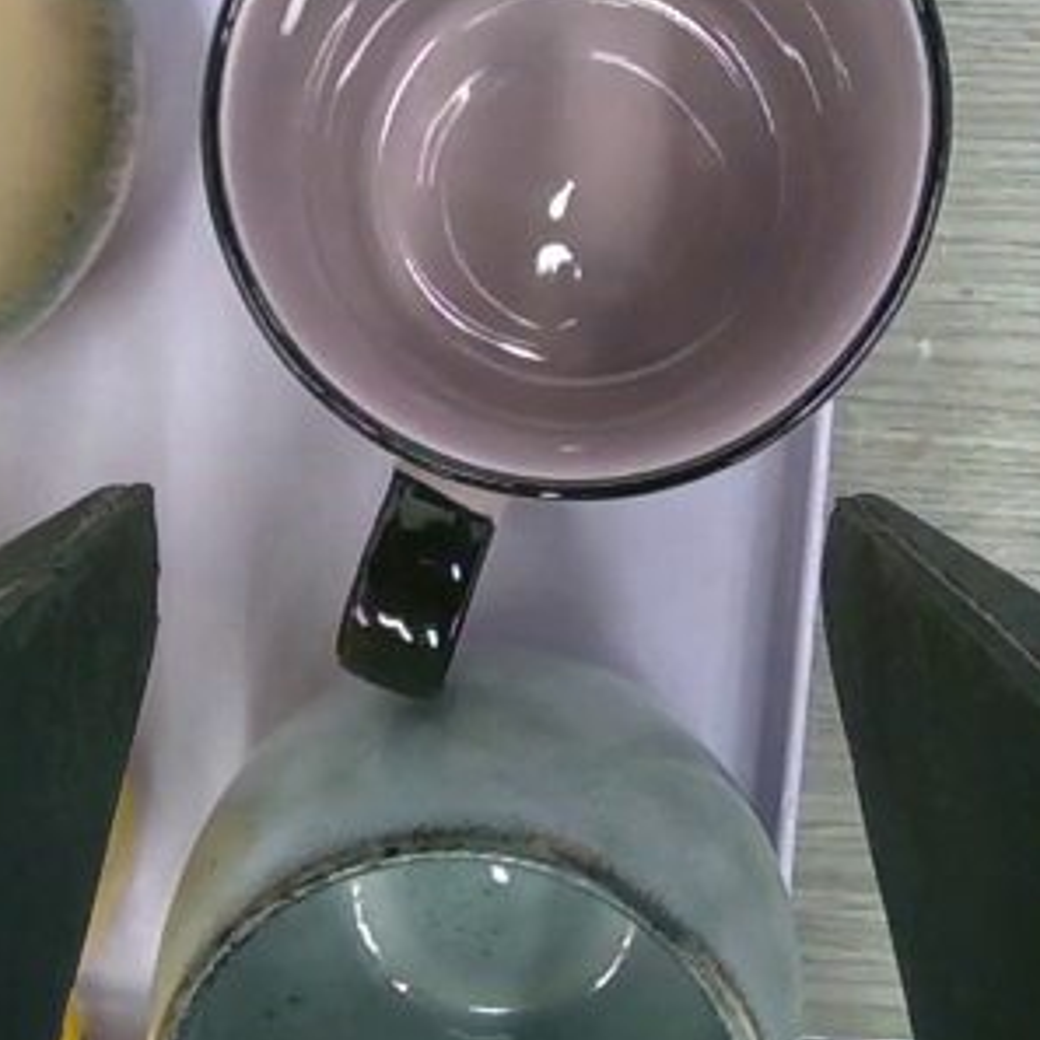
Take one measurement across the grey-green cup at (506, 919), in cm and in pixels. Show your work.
Real span ≈ 8.5 cm
Edges: (169, 919), (789, 919)
Span in the image = 789 − 169 = 620 px
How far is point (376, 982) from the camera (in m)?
0.246
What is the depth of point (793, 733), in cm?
24.2
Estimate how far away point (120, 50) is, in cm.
20.3
